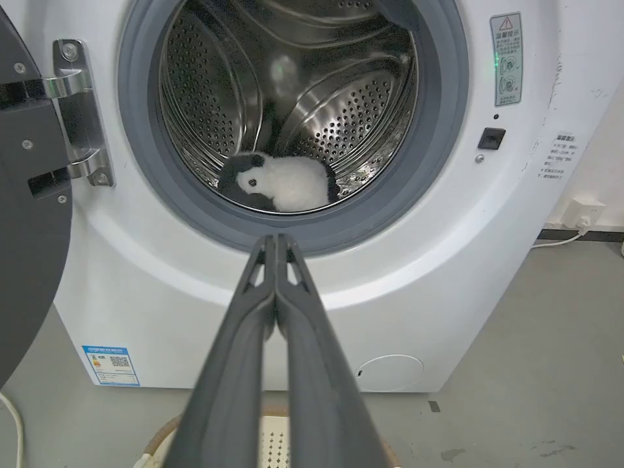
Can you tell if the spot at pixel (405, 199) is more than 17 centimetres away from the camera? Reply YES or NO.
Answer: YES
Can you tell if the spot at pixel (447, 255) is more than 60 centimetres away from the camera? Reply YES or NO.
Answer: NO
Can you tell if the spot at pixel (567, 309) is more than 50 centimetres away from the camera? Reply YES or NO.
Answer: YES
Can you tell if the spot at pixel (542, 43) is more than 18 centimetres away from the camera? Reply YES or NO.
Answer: YES
